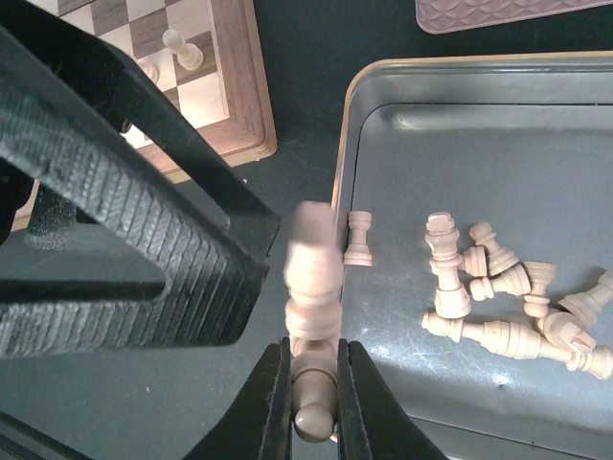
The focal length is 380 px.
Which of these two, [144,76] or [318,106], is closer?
[144,76]

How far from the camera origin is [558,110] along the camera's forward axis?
20.1cm

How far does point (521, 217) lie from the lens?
204mm

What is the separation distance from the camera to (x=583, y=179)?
197mm

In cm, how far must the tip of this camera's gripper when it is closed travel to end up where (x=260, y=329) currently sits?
15.6

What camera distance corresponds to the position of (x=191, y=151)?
109 millimetres

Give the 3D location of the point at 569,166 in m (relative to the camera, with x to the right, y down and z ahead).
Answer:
(0.143, -0.035, 0.199)

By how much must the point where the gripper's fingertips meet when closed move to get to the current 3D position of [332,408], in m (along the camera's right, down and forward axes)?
(0.004, 0.004, -0.017)

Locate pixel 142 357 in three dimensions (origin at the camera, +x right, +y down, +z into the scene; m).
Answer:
(-0.116, 0.092, 0.270)

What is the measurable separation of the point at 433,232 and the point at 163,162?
0.175 m

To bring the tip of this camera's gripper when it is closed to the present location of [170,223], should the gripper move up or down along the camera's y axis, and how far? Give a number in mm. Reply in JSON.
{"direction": "up", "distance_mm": 34}

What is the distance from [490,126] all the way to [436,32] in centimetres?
6.7

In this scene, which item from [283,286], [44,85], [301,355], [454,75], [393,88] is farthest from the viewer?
[283,286]

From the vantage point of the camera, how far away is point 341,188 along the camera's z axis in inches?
7.31

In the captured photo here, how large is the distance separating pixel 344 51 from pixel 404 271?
14.6 centimetres

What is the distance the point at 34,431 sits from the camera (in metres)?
0.293

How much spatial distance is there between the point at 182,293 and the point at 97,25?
294 millimetres

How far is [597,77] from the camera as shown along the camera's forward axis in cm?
16.8

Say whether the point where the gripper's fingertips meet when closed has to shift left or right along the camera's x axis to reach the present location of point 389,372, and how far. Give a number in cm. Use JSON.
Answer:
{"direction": "right", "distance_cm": 4.8}

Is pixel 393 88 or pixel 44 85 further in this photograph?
pixel 393 88

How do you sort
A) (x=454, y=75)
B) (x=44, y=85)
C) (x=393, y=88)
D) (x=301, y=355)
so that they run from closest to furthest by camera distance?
(x=44, y=85) → (x=301, y=355) → (x=454, y=75) → (x=393, y=88)

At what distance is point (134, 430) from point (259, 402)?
0.856ft

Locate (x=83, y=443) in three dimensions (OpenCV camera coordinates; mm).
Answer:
(-165, 159, 279)

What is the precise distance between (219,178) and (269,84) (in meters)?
0.169

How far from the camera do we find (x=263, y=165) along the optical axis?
0.831 ft

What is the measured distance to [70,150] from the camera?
5.3 centimetres
